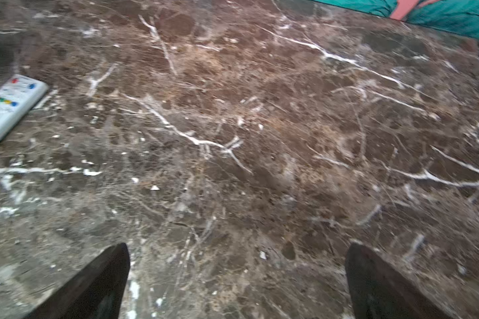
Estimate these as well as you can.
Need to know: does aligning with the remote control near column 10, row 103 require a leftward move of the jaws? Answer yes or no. yes
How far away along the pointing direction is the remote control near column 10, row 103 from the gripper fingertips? I'd say 23.8cm.
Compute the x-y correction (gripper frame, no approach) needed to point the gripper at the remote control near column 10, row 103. Move the gripper 31.1cm to the left and 2.2cm down.
